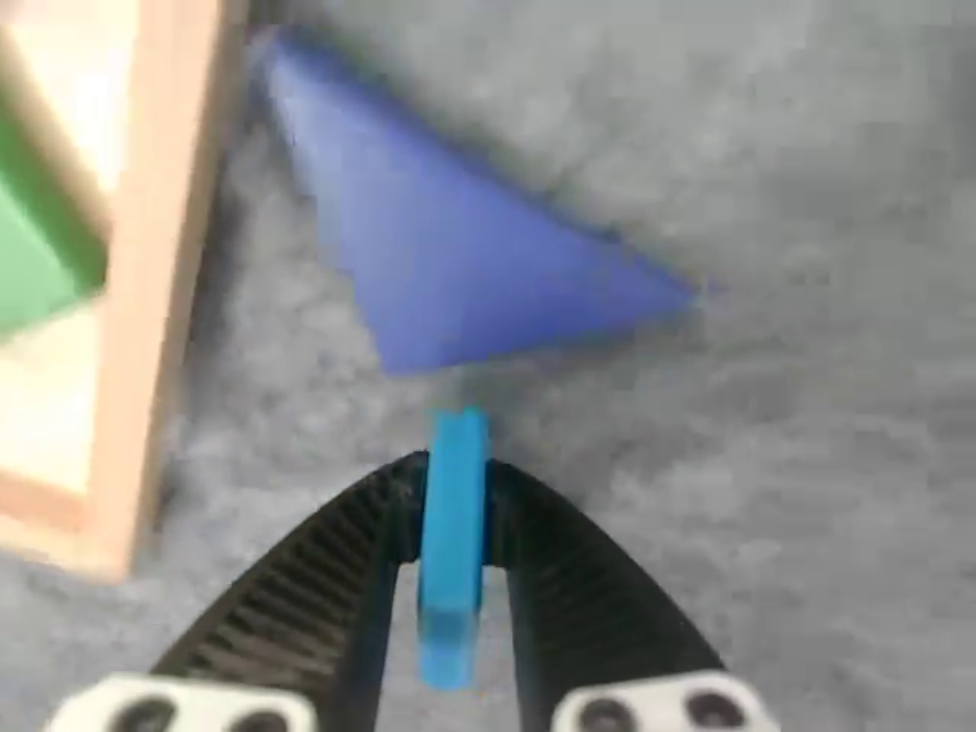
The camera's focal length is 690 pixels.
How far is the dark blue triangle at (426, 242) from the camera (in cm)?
10.9
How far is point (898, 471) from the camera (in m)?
0.12
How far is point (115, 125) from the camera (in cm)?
10.4
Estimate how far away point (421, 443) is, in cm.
12.6
